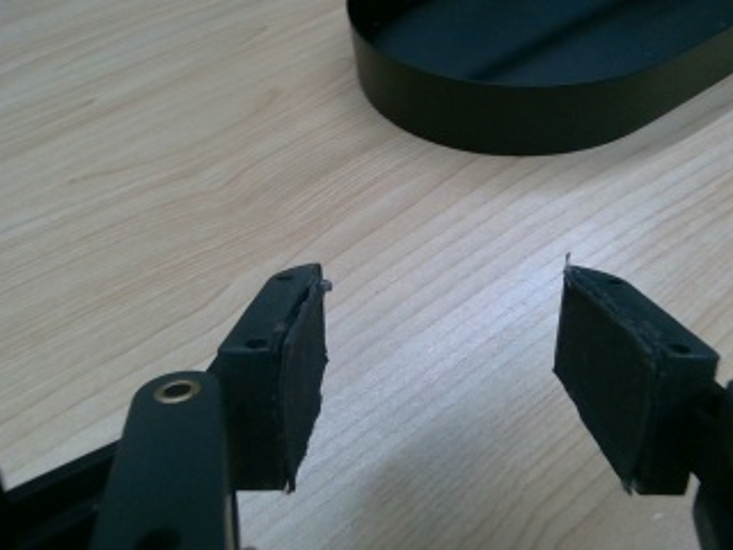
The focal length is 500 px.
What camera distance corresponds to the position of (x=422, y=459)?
128 millimetres

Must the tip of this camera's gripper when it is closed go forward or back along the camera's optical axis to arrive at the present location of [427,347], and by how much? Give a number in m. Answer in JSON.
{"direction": "forward", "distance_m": 0.035}

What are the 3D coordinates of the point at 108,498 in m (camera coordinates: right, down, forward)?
(-0.027, 0.023, 0.053)

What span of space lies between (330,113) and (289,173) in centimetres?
4.1

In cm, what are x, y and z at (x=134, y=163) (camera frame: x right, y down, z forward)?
(-10.0, -4.8, 22.0)

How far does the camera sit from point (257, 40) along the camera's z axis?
10.68 inches

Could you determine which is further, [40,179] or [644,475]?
[40,179]

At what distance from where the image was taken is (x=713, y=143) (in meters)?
0.181

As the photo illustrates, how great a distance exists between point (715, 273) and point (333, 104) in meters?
0.166

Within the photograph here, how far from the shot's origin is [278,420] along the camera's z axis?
74 mm

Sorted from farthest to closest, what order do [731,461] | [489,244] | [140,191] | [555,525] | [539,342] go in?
[140,191], [489,244], [539,342], [555,525], [731,461]

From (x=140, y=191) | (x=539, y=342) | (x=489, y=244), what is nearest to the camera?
(x=539, y=342)

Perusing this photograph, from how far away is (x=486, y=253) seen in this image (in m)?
0.165

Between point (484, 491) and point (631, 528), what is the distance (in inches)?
1.34

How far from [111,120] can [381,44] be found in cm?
13.5

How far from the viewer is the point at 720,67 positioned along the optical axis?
19.3cm

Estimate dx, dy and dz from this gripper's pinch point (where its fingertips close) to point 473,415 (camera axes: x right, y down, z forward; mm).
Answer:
(13, 31, 20)

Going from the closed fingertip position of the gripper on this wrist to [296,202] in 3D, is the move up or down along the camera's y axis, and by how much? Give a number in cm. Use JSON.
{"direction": "up", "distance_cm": 3.5}

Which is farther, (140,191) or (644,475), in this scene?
(140,191)

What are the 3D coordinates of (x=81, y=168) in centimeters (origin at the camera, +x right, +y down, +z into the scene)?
(-12.4, -4.6, 22.2)

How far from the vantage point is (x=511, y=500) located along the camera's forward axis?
119 mm

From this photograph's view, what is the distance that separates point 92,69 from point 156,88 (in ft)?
0.162

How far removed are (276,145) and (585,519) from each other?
0.176 meters

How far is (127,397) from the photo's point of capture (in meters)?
0.151

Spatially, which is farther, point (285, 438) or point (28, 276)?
point (28, 276)

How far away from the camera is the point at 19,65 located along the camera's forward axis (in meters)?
0.287

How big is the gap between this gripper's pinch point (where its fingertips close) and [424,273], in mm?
52
